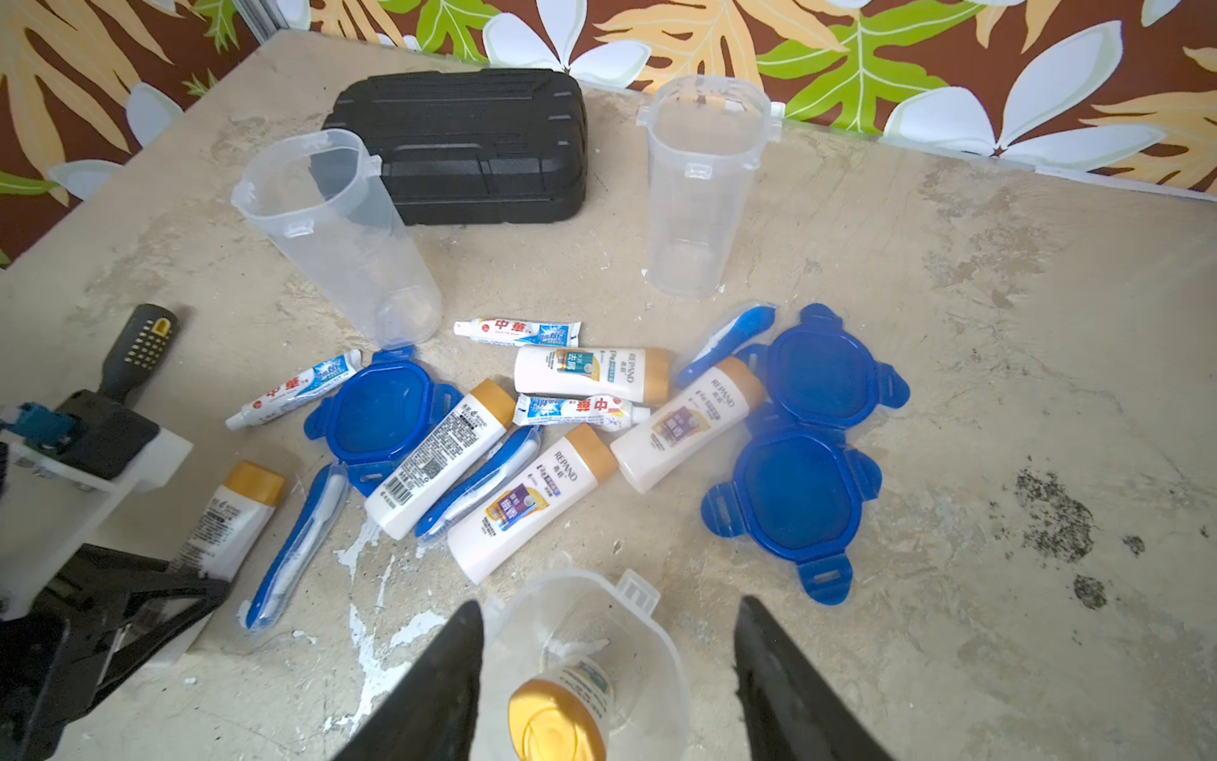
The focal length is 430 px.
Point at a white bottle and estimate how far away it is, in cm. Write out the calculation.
Position in the image: (724, 394)
Edges: (621, 472), (752, 374)
Size in pixels = √((752 − 621)² + (472 − 374)²) = 164 px
True size ≈ 11.9 cm
Depth = focal length × true size ÷ size in pixels = 430 × 11.9 ÷ 164 = 31.2 cm
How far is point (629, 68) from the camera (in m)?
0.52
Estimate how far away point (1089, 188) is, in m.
0.41
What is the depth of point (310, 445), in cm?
34.0
